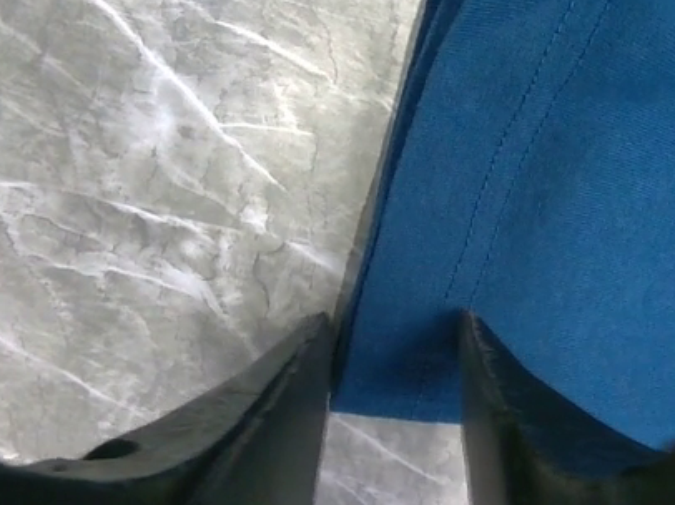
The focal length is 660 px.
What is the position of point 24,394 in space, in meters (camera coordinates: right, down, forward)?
(-0.069, 0.032, 0.154)

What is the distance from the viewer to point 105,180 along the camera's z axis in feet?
0.459

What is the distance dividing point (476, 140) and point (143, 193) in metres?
0.070

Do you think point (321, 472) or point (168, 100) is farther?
point (321, 472)

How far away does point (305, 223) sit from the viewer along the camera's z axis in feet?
0.477

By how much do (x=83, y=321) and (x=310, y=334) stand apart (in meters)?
0.053

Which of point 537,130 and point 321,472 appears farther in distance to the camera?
point 321,472

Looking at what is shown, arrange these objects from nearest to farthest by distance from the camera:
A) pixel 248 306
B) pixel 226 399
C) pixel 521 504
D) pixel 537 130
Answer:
1. pixel 521 504
2. pixel 226 399
3. pixel 537 130
4. pixel 248 306

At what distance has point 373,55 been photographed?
13.5 cm

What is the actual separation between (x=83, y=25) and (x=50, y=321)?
0.206ft

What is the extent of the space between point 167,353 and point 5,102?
0.200ft

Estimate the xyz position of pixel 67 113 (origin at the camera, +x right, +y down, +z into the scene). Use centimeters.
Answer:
(-5.3, -2.7, 13.6)

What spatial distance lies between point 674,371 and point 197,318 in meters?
0.118

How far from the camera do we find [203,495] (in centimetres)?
6.6

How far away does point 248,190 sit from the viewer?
5.61 inches

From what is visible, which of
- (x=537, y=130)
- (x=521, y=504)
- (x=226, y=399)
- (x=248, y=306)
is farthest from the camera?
(x=248, y=306)

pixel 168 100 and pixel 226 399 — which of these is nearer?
pixel 226 399

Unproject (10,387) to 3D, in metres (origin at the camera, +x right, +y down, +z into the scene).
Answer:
(-0.072, 0.030, 0.153)

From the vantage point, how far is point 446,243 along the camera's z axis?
0.139m

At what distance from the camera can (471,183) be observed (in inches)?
5.29

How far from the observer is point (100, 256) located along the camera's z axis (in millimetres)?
145

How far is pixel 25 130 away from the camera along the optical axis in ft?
0.447
